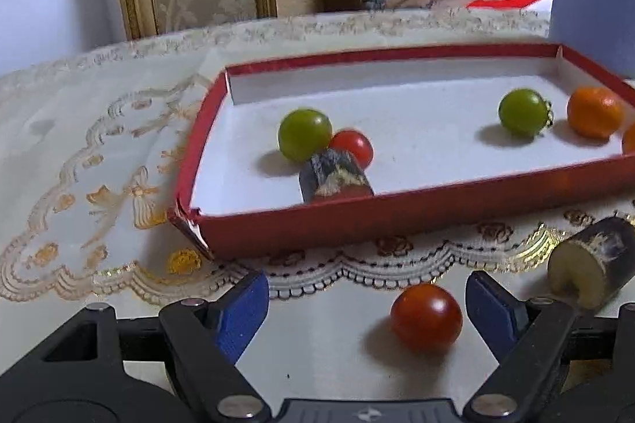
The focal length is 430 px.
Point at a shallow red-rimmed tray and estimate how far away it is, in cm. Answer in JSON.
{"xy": [424, 104], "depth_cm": 34.3}
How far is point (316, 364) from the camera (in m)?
0.156
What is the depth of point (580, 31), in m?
0.430
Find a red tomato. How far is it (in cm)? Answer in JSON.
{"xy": [424, 314], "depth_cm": 15.3}
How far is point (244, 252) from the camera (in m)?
0.198
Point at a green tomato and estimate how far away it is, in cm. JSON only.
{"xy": [306, 131], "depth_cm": 25.6}
